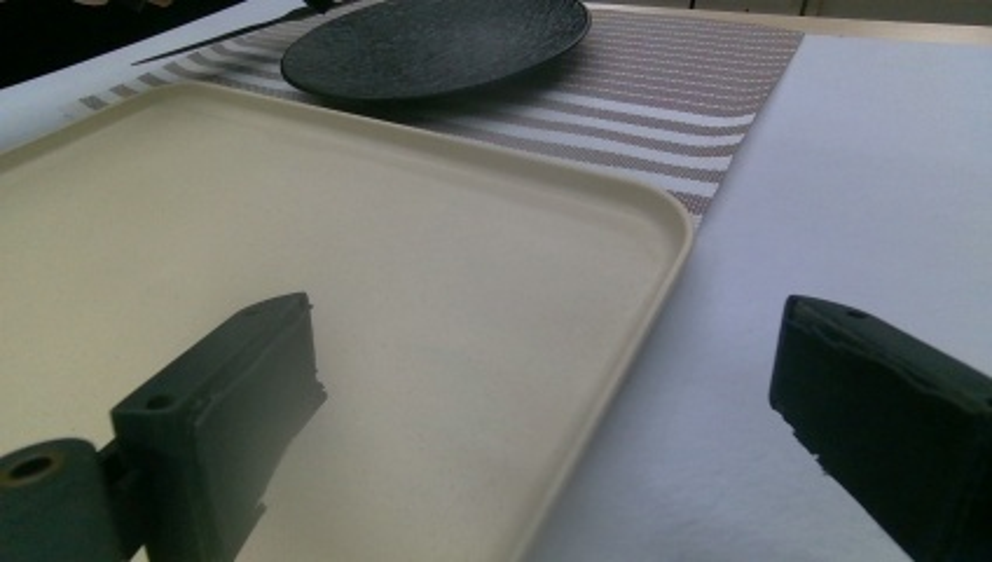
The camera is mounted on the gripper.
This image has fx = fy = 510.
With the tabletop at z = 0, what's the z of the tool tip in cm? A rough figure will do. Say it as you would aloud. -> Five centimetres
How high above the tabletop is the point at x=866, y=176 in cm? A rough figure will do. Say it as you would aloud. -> Zero centimetres
